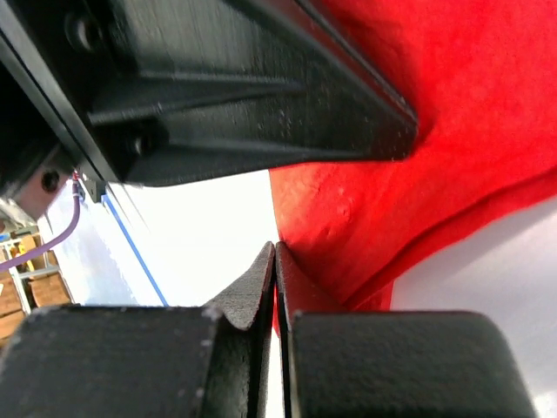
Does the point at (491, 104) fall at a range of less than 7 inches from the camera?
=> Yes.
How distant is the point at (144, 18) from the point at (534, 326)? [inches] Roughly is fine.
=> 5 inches.
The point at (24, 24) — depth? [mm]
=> 59 millimetres.
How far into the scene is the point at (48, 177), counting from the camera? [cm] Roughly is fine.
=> 8 centimetres.
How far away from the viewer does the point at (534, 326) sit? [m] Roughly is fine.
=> 0.09 metres.
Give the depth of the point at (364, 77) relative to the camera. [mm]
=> 79 millimetres.
